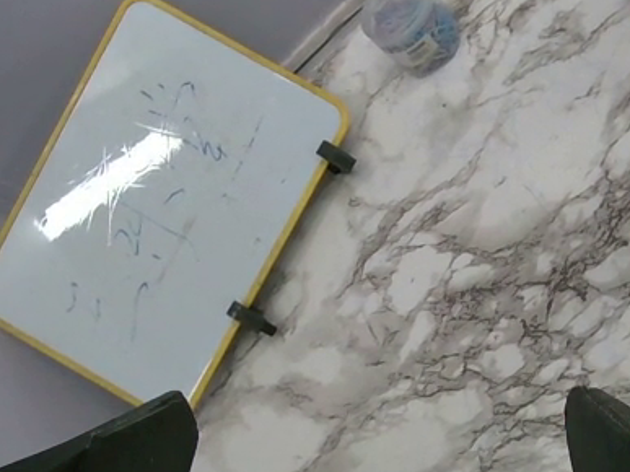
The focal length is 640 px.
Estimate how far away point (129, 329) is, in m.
0.523
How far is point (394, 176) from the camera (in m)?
0.504
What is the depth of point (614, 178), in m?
0.409
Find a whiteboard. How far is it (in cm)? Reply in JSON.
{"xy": [178, 174], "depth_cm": 51.8}
